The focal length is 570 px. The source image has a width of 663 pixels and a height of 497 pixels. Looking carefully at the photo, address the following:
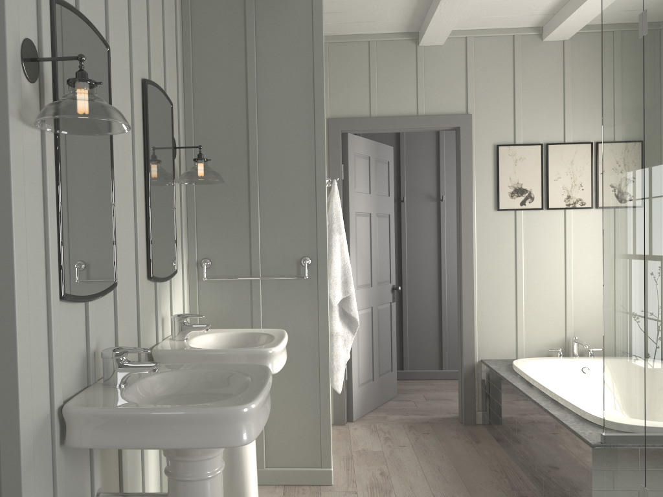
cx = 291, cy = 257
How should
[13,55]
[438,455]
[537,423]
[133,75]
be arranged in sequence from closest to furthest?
1. [13,55]
2. [133,75]
3. [537,423]
4. [438,455]

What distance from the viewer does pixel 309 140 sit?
3.07 m

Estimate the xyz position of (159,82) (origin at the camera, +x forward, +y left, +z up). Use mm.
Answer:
(2630, 605, 804)

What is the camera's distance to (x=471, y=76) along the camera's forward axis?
400cm

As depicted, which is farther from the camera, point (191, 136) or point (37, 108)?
point (191, 136)

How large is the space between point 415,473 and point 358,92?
8.33 feet

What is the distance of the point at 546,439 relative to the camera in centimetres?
289

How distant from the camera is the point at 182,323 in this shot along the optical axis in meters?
2.58

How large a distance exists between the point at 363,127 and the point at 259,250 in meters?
1.46

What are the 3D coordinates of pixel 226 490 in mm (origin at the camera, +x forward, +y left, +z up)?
(2530, 286, -1029)

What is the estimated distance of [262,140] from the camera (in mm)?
3086

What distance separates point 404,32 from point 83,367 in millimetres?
3290

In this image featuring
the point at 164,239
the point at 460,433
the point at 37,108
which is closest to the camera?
the point at 37,108

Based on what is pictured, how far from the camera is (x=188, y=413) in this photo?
4.93 feet

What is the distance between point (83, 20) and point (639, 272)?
209 cm

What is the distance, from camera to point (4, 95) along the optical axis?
1343 millimetres

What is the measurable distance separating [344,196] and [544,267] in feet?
4.89

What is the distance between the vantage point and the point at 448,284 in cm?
536

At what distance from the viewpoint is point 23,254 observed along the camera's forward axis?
4.58 feet

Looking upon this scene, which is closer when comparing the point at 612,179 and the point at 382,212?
the point at 612,179

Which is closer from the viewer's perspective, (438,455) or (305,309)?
(305,309)

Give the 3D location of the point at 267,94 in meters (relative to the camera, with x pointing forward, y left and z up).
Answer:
(3.08, 0.13, 0.88)

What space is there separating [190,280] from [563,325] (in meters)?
2.65
